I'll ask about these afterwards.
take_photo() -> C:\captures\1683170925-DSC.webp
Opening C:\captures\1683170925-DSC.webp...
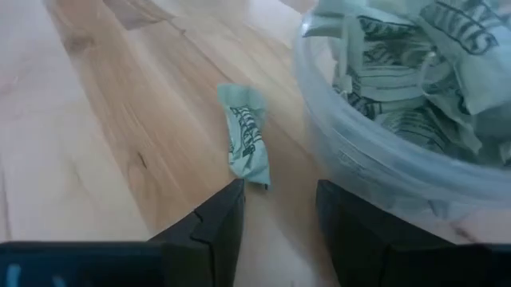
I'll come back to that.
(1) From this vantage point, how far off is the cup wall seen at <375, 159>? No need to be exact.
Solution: It's about 8 cm away.
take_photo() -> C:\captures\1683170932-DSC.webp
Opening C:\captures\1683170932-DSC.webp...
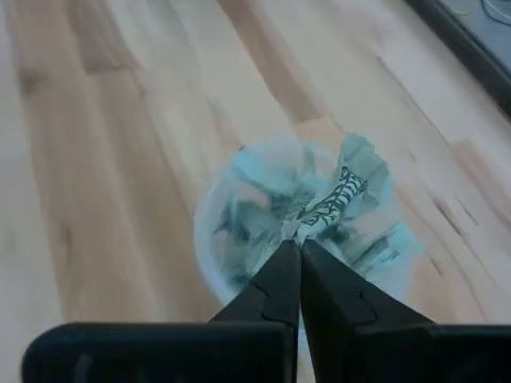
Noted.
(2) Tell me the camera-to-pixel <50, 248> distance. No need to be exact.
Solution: I'd say 19 cm.
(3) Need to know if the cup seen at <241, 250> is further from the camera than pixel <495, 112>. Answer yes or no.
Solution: no
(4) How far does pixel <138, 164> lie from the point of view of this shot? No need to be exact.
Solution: The camera is 23 cm from pixel <138, 164>.
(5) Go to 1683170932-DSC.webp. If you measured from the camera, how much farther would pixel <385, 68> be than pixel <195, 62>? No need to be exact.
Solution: Around 4 cm, I think.
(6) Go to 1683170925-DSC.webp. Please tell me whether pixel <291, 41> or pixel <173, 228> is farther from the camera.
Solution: Probably pixel <291, 41>.
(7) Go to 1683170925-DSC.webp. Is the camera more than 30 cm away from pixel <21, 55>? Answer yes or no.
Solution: no
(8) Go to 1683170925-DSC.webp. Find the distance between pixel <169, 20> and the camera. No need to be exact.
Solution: I'd say 18 cm.
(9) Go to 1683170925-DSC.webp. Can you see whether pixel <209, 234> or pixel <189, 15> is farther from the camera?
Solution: My answer is pixel <189, 15>.
